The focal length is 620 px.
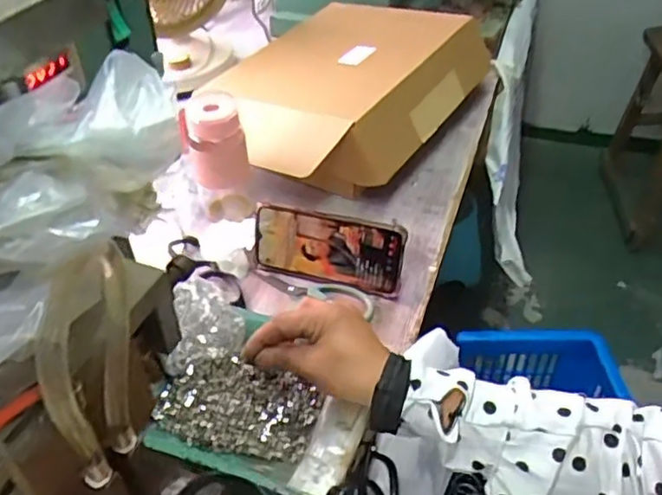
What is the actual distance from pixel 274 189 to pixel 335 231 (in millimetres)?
173

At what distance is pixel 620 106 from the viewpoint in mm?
2425

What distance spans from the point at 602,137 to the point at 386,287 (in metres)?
2.082

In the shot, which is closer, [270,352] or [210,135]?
[270,352]

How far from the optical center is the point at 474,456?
434mm

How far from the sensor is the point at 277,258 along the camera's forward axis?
703 millimetres

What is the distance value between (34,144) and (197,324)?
374 mm

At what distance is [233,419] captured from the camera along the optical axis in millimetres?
478

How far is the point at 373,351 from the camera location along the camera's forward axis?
17.75 inches

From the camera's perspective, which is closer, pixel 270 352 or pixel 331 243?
pixel 270 352

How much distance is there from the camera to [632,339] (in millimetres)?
1609

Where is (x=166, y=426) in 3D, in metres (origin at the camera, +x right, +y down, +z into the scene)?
(-0.126, 0.137, 0.473)

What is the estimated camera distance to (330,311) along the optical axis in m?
0.455

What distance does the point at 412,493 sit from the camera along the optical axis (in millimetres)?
540

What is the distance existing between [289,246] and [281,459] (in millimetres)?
277

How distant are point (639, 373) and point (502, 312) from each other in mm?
371

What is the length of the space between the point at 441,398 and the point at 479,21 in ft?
2.561

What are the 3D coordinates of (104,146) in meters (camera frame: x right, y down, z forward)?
(-0.059, -0.026, 0.161)

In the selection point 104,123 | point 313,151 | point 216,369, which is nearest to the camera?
point 104,123

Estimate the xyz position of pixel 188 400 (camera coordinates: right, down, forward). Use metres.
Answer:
(-0.113, 0.121, 0.490)

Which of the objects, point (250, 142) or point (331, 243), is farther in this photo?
point (250, 142)

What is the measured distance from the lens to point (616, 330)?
5.357 ft

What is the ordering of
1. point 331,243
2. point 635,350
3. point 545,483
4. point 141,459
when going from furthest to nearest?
1. point 635,350
2. point 331,243
3. point 141,459
4. point 545,483
